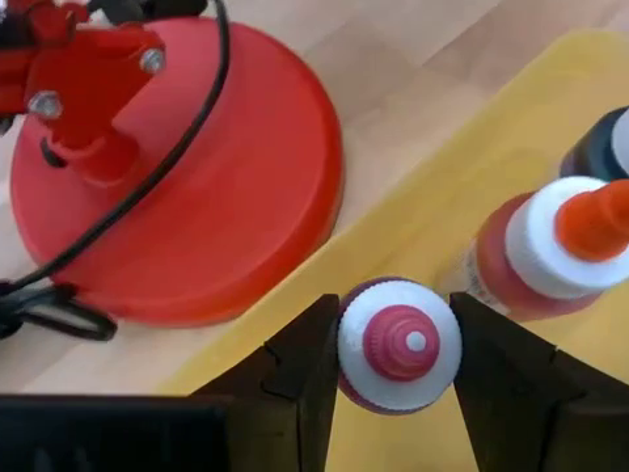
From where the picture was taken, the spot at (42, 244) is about 6.9 inches away.
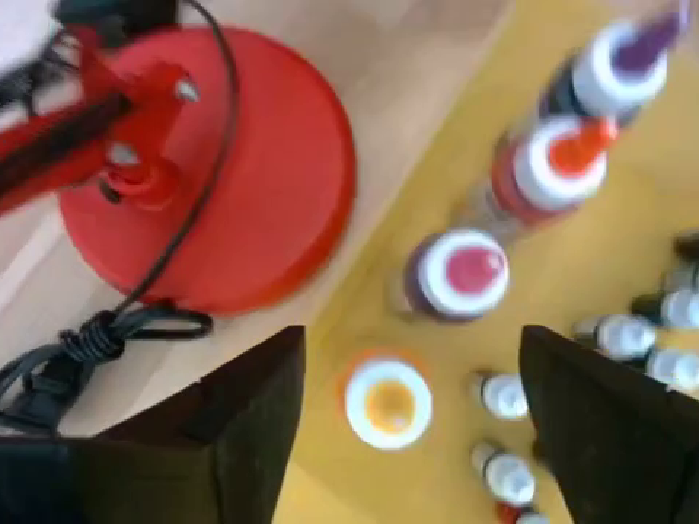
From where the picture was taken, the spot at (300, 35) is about 10.4 inches away.
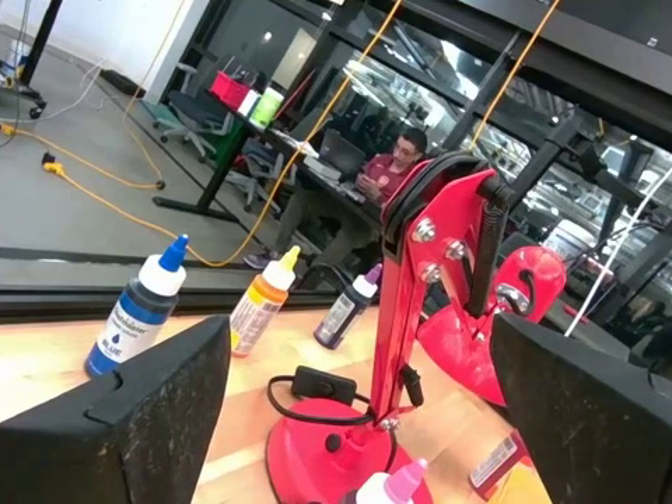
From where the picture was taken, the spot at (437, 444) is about 20.6 inches away.
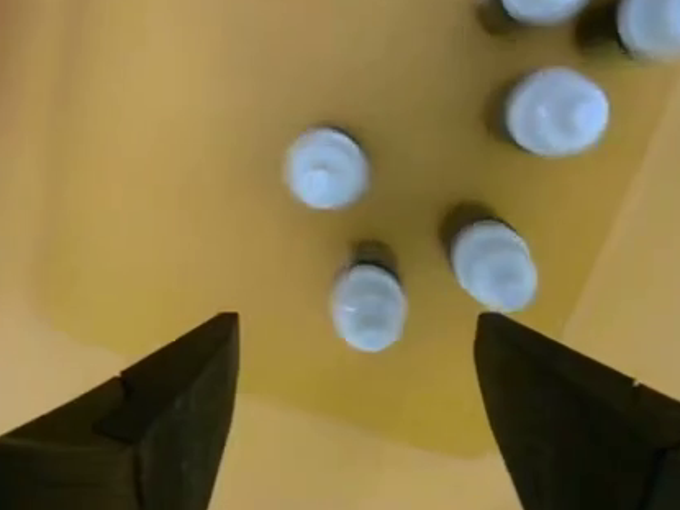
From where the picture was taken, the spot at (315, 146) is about 4.5 inches away.
